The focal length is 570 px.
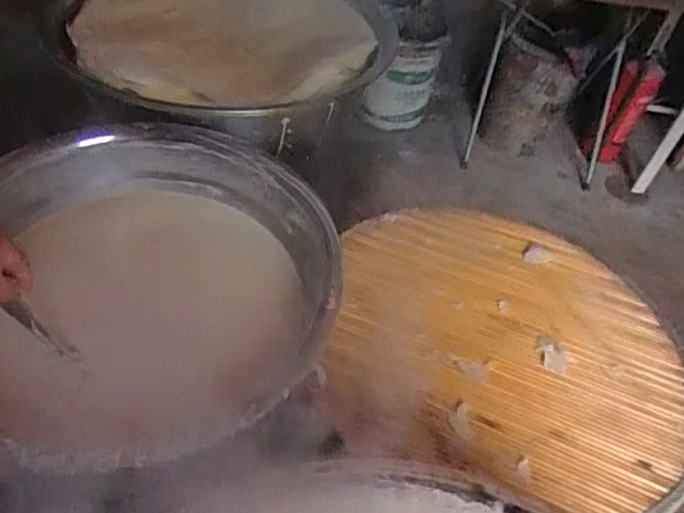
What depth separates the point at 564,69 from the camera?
1881mm

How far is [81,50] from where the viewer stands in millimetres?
1000

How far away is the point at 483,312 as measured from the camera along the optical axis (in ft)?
3.110

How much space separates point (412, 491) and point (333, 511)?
0.074 metres

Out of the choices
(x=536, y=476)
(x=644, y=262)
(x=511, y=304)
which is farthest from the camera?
(x=644, y=262)

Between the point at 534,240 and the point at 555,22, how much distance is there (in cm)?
99.2

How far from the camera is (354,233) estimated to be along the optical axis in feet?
3.312

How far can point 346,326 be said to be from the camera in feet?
2.927

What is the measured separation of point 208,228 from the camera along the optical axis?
922mm

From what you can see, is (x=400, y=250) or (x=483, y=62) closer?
(x=400, y=250)

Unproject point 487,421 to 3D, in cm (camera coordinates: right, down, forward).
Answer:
(19.4, 22.4, 79.5)

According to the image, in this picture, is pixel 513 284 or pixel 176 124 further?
pixel 513 284

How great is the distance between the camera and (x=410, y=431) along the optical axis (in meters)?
0.776

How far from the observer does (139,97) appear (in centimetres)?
89.4

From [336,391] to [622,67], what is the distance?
1.649 m

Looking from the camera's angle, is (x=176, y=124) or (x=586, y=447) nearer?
(x=586, y=447)

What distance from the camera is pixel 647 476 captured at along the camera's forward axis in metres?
0.782

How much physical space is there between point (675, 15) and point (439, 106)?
71.7cm

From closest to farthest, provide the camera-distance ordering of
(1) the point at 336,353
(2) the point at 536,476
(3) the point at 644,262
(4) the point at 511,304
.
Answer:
1. (2) the point at 536,476
2. (1) the point at 336,353
3. (4) the point at 511,304
4. (3) the point at 644,262

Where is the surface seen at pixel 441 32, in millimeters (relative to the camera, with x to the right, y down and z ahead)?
(309, -711, 1852)

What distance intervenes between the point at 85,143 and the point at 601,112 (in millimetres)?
1728

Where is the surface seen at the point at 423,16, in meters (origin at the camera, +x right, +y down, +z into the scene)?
(0.245, -0.740, 1.792)

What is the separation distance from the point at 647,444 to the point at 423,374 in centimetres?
30.4
